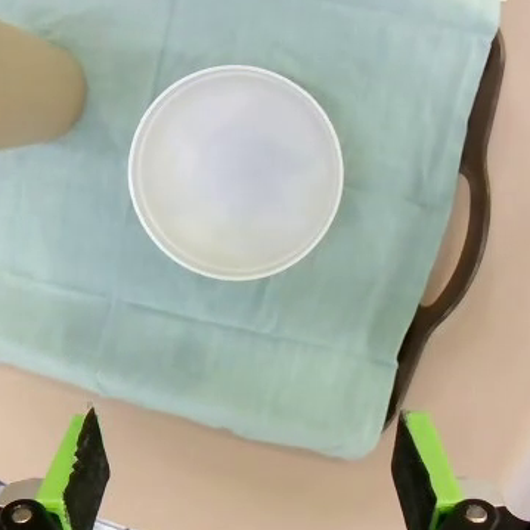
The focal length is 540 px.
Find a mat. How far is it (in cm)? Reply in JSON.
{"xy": [205, 337], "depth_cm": 35.8}
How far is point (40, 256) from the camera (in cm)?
36.0
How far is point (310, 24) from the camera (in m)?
0.295
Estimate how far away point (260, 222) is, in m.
0.326
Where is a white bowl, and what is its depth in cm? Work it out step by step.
Position in the image: (235, 171)
Edge pixels: (235, 65), (235, 281)
Size in pixels = 281 - 65 = 216 px
True size ≈ 11.8 cm
Distance from the camera = focal length × true size / size in pixels = 540 × 11.8 / 216 = 29.5 cm
